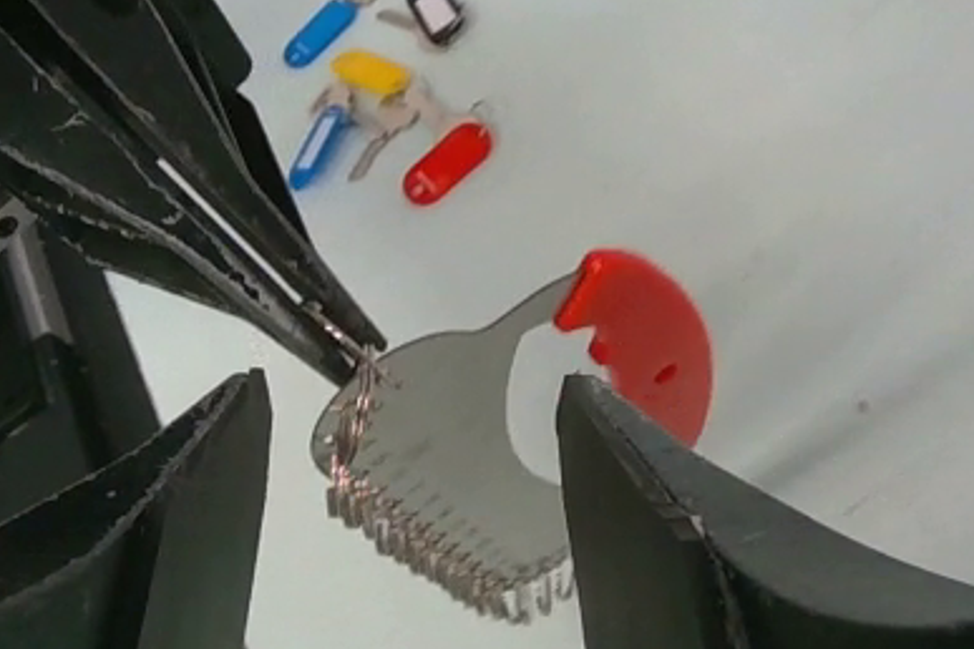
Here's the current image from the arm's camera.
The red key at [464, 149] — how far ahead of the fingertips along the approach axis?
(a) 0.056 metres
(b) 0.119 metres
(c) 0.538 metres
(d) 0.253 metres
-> d
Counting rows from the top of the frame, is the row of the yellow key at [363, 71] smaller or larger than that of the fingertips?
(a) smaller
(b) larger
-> a
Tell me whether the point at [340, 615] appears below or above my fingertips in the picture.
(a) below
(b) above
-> a
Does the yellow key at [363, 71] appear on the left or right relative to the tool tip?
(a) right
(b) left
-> b
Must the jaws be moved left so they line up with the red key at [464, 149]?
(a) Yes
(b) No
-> b
